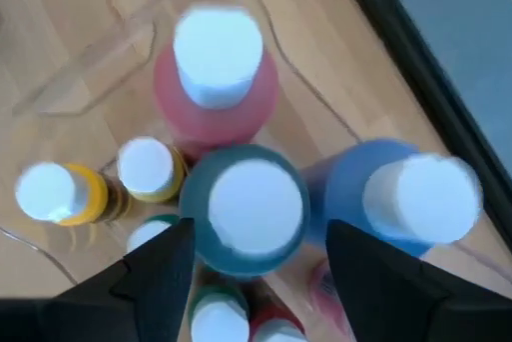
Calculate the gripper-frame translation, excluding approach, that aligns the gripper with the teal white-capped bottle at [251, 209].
left by 0.5 cm, up by 0.7 cm

